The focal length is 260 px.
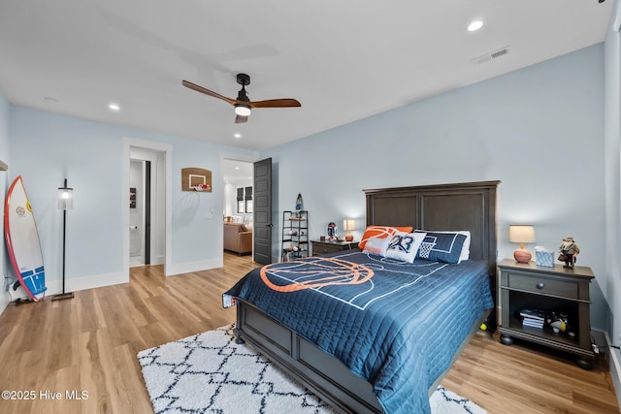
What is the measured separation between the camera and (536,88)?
8.90 feet

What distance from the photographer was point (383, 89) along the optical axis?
10.6 ft

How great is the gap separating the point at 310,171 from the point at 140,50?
3333 millimetres

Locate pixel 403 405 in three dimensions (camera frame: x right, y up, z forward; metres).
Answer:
(0.42, -0.91, 1.20)

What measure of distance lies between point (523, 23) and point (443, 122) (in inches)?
51.7

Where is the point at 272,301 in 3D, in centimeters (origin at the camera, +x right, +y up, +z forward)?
(-30, -73, 203)

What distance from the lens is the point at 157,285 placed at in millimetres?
4352

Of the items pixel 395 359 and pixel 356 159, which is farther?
pixel 356 159

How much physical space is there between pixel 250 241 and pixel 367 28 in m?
5.94

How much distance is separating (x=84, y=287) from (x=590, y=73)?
687 cm

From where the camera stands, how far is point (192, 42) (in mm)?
2285

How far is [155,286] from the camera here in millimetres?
4301

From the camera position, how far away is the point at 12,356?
7.31 feet

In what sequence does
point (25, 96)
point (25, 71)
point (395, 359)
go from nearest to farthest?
point (395, 359)
point (25, 71)
point (25, 96)

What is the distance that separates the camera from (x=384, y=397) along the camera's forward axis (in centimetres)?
119

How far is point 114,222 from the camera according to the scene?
4.44 meters

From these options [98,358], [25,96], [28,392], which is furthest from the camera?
[25,96]

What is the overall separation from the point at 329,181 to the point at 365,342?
3684mm

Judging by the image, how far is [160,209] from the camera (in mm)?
6004

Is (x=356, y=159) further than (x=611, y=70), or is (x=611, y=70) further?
(x=356, y=159)

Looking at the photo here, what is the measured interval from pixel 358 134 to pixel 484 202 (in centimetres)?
219

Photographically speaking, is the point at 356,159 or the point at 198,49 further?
the point at 356,159

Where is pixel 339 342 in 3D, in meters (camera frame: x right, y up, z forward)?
(0.17, -0.79, 1.52)
